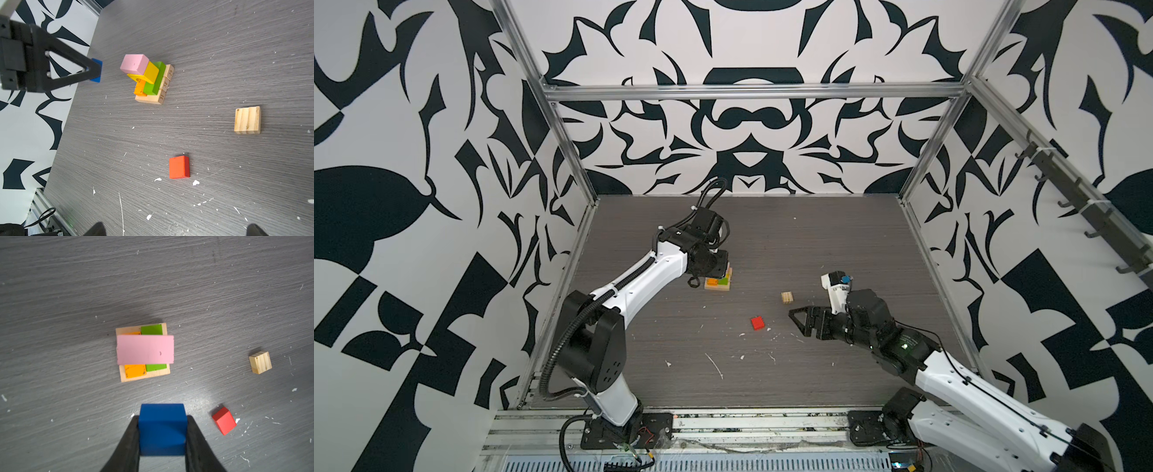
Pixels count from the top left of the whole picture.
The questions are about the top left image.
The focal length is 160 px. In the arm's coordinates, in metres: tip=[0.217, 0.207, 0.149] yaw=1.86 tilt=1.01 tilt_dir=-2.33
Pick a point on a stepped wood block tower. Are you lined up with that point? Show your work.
Stepped wood block tower: pixel (152, 79)
Where the gripper would land if it went straight down: (244, 215)
Gap right in the picture ~ -0.122 m
Gap up in the picture ~ 0.216 m
Picture right, in the arm's axes = (cos(yaw), sin(yaw)) = (cos(1.86), sin(1.86)) = (-0.285, 0.958)
Picture up, in the arm's axes = (-sin(yaw), cos(yaw)) = (-0.958, -0.285)
Move = gap right * picture right + gap up * picture up = -0.122 * (-0.285, 0.958) + 0.216 * (-0.958, -0.285) = (-0.172, -0.178) m
Goal = tip + move = (0.217, 0.207) + (-0.172, -0.178) = (0.045, 0.029) m
Distance to move = sqrt((-0.172)**2 + (-0.178)**2) = 0.248 m
Lined up (within 0.02 m)? 0.248 >= 0.02, so no
